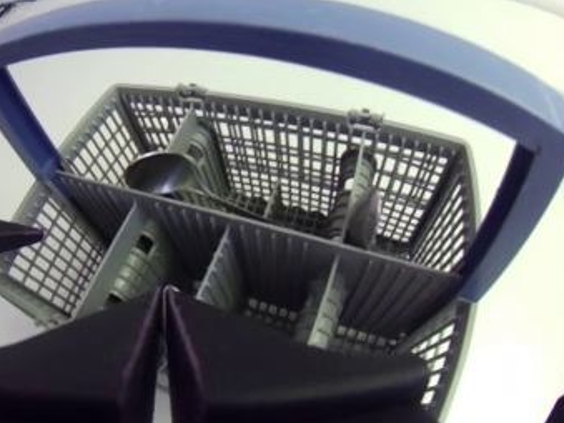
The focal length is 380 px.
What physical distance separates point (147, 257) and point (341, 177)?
108mm

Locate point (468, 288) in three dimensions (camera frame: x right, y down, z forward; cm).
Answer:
(8.2, 3.2, 14.6)

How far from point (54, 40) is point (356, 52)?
0.084 metres

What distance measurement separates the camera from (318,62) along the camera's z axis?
0.075 metres

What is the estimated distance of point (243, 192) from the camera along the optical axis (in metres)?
0.250

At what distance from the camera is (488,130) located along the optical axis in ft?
1.107

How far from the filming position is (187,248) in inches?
7.57

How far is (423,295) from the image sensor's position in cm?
16.5

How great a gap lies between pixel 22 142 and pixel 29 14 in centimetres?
68.9

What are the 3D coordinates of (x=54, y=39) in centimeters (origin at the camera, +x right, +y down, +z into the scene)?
(-6.3, -5.1, 8.7)

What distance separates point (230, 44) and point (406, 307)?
0.491 ft

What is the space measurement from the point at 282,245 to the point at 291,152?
6.7cm

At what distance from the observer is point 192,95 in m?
0.206

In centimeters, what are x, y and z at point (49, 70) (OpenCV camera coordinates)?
(-32.2, -20.7, 44.0)

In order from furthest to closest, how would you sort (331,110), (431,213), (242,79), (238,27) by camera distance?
1. (242,79)
2. (431,213)
3. (331,110)
4. (238,27)

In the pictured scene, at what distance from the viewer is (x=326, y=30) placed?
0.071 metres

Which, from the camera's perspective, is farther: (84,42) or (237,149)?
(237,149)

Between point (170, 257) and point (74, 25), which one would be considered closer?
point (74, 25)

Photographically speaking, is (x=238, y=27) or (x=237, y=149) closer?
(x=238, y=27)

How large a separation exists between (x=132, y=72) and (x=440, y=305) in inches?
16.25

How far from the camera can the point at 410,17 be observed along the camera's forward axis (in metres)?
0.447

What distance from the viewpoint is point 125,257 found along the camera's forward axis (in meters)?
0.166

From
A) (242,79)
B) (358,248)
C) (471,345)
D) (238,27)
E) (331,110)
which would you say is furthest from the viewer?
(242,79)
